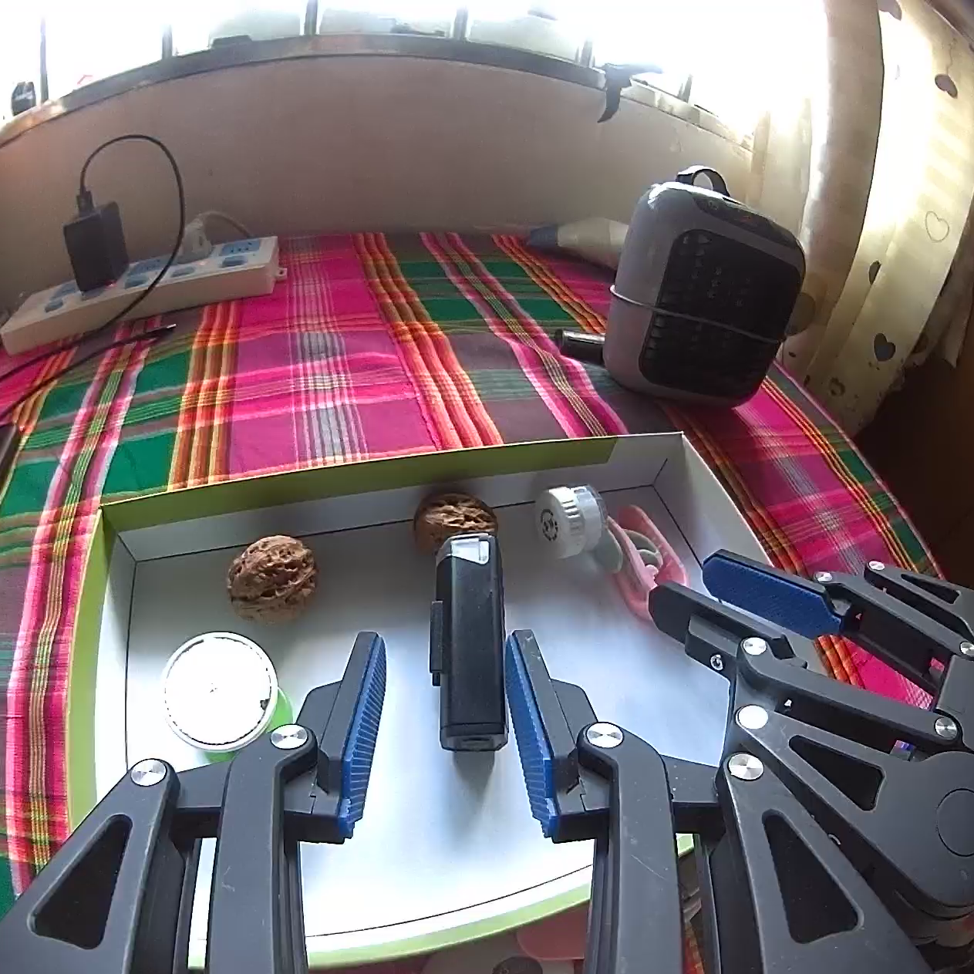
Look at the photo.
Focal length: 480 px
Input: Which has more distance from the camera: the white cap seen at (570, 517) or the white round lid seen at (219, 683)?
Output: the white cap
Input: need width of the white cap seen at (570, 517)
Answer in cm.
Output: 2.8 cm
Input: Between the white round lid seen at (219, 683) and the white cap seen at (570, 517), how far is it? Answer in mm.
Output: 126 mm
